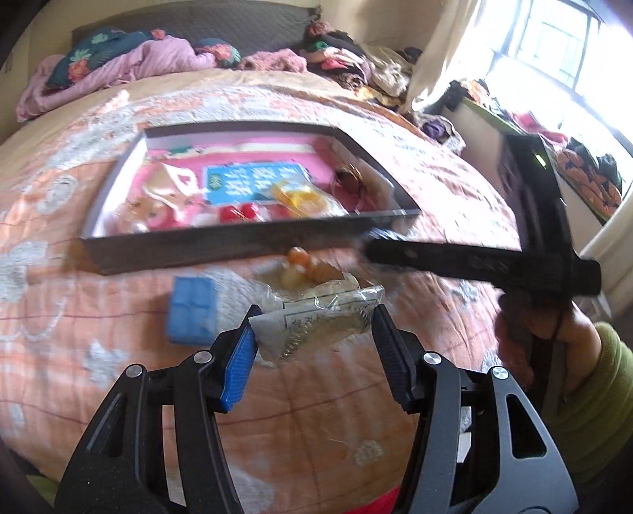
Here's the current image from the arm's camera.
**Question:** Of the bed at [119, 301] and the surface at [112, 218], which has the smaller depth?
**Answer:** The bed at [119, 301], by the look of it.

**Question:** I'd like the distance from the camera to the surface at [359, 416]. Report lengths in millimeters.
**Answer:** It's about 129mm away.

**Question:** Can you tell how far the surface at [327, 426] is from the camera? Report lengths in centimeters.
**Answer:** Roughly 12.2cm from the viewpoint.

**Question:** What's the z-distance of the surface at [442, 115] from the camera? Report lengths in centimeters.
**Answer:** 158.1cm or so.

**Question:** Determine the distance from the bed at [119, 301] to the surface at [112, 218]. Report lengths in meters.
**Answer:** It comes to 0.089m.

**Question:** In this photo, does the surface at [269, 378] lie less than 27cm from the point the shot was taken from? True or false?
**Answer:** true

